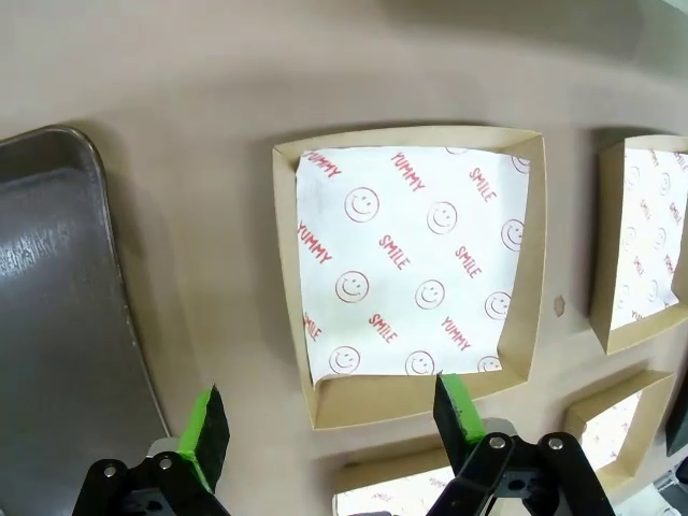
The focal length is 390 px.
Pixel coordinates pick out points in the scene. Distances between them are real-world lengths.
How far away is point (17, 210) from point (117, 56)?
10.1cm

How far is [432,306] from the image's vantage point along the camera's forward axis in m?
0.221

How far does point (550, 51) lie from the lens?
0.189m

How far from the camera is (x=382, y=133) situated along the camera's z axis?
0.168m

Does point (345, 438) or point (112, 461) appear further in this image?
point (345, 438)

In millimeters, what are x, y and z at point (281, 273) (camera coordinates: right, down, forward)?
(-30, 4, 203)

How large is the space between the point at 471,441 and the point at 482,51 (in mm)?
195

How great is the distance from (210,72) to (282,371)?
167mm

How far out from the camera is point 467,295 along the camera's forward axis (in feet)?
0.727

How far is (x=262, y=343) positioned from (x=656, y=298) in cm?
31.9

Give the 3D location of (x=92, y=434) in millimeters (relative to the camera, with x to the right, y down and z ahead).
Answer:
(-162, 112, 206)

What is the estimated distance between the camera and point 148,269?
191mm

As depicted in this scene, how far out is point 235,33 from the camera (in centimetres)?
16.5

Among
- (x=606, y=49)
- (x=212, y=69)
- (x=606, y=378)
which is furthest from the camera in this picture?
(x=606, y=378)

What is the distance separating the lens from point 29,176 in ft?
0.524

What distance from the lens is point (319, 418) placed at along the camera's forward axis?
0.201 metres

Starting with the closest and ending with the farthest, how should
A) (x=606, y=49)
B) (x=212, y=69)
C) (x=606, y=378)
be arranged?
(x=212, y=69)
(x=606, y=49)
(x=606, y=378)

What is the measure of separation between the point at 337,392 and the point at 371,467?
7.6 cm

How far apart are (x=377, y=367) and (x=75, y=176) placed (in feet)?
0.657

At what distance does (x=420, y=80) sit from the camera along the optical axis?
0.185 meters

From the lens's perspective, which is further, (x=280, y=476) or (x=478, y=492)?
(x=280, y=476)

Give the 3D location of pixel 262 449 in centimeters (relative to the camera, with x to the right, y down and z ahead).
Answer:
(-4.9, 12.1, 23.4)

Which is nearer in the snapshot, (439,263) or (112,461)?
(112,461)
